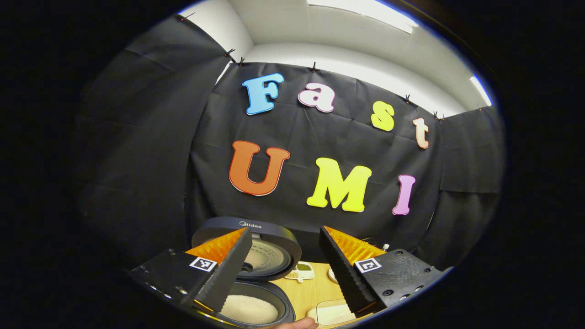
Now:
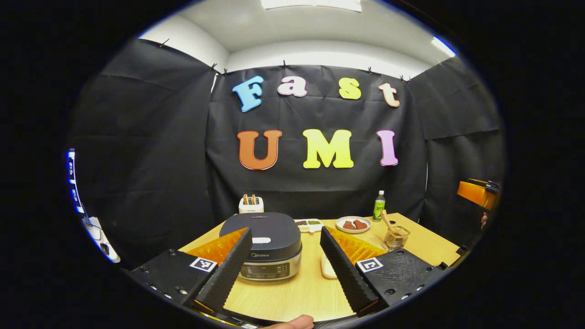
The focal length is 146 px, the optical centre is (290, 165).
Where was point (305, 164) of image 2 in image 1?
[309, 200]
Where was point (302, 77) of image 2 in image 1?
[332, 88]
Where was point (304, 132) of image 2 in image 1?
[318, 160]
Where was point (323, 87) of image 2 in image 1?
[353, 107]
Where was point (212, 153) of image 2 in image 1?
[198, 158]
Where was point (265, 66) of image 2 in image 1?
[290, 64]
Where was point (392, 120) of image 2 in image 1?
[417, 164]
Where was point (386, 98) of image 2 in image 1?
[417, 136]
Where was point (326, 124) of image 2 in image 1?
[346, 155]
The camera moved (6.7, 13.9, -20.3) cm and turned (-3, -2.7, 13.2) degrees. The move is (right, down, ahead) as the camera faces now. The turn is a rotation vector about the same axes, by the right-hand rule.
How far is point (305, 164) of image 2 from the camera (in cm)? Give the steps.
Same point in image 1: (309, 200)
Lens distortion: too large to triangulate
Depth by eye ≈ 90.1 cm
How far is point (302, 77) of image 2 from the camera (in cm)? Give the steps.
Same point in image 1: (332, 88)
Lens distortion: too large to triangulate
Depth by eye ≈ 94.2 cm
